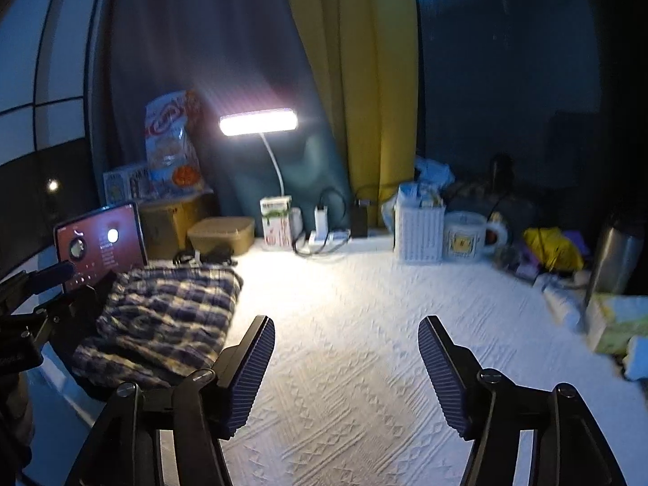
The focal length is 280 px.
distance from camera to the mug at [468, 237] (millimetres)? The depth is 527 mm.
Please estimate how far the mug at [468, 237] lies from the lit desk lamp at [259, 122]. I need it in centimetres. I'd say 47.4 cm.
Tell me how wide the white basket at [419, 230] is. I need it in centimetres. 9.6 cm wide.
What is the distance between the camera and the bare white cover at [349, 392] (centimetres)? I'd estimate 28.6 cm.
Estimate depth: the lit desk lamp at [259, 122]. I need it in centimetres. The lit desk lamp at [259, 122] sits about 47.4 cm away.
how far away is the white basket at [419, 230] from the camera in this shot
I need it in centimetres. I'd say 53.5 cm.
